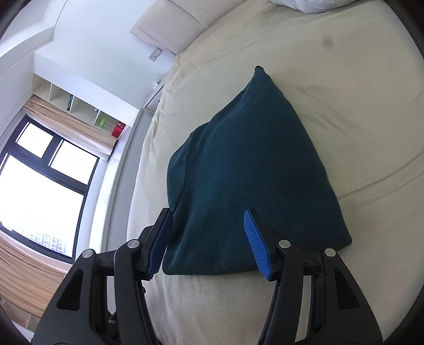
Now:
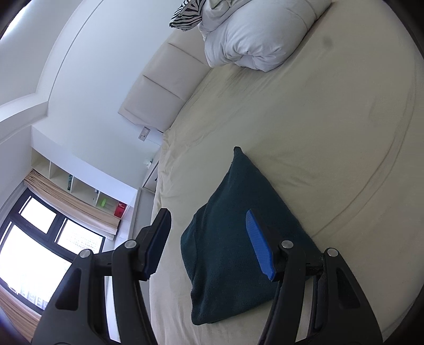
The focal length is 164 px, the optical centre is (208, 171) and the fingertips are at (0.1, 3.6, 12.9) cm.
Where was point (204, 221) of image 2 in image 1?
[202, 141]
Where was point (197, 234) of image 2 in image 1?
[190, 156]
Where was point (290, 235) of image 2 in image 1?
[310, 183]
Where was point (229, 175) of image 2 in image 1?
[244, 93]
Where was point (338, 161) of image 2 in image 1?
[381, 120]
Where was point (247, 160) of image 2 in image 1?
[270, 81]
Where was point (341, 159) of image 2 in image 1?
[384, 120]
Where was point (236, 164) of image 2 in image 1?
[255, 83]
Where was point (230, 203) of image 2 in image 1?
[240, 124]
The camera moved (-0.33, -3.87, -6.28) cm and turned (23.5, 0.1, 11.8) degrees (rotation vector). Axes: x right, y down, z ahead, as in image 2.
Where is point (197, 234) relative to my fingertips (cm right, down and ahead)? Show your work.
Same point in image 1: (190, 156)
Lens distortion: small
Corrected for the turn = (190, 156) rotated by (-23.5, -0.1, -11.8) degrees = (193, 229)
Shift in y = 229 − 234 = -5 px, too small to triangulate
Estimated depth ≈ 35.5 cm
Right of the camera ≈ -2.3 cm
Down from the camera ≈ 14.3 cm
Offset = (right, down, depth) − fingertips = (-2.3, 14.3, 35.5) − (0.1, 3.6, 12.9) = (-2.4, 10.7, 22.6) cm
Between the fingers? no
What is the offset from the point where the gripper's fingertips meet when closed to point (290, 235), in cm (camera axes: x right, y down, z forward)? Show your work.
Same point in image 1: (310, 183)
Lens distortion: large, but it has little effect on this depth
Corrected for the turn = (310, 183) rotated by (-23.5, -0.1, -11.8) degrees = (327, 232)
Shift in x = 327 − 290 = 37 px
Pixels from centre = 327 − 208 = 119 px
Depth = (focal length × move right − pixels from centre × move ahead) / shift = (164 × (-0.33) − 119 × (-6.28)) / 37 = (-54.12 − (-747.32)) / 37 = 693.2 / 37 = 18.7 cm
Right of the camera ≈ 11.1 cm
Down from the camera ≈ 8.6 cm
Offset = (right, down, depth) − fingertips = (11.1, 8.6, 18.7) − (0.1, 3.6, 12.9) = (11.0, 5.0, 5.8) cm
Between the fingers? no
